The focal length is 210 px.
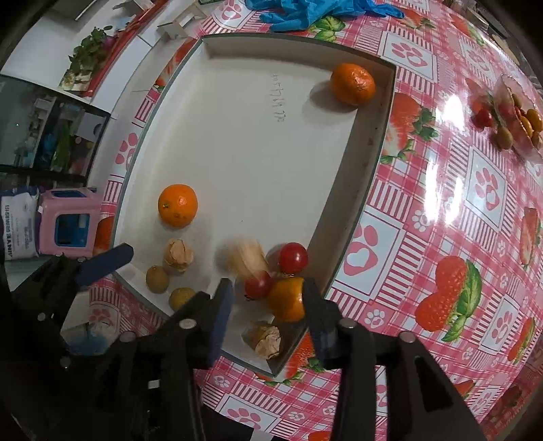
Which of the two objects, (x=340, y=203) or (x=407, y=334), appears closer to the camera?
(x=407, y=334)

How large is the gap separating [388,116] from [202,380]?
321 mm

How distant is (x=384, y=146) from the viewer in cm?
14.9

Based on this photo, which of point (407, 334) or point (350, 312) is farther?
point (350, 312)

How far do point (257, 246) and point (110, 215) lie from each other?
0.18 metres

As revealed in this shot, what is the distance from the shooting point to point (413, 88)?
0.14m

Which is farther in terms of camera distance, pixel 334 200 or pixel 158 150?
pixel 158 150

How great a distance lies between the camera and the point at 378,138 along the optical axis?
0.424 feet

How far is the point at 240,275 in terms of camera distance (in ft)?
0.54

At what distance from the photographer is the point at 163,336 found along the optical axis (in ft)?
0.24

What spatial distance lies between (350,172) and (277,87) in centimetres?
10.6

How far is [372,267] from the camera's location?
154 millimetres

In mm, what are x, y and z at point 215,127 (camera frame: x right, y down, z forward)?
(-50, -100, 181)

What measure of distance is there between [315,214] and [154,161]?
0.18 meters

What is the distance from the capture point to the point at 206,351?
6.9 centimetres

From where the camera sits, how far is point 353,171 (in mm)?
154

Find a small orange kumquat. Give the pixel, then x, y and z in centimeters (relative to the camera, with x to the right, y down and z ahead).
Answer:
(287, 299), at (1.4, 4.8, 14.2)

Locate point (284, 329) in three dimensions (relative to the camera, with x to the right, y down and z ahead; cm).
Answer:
(1.5, 8.4, 16.4)
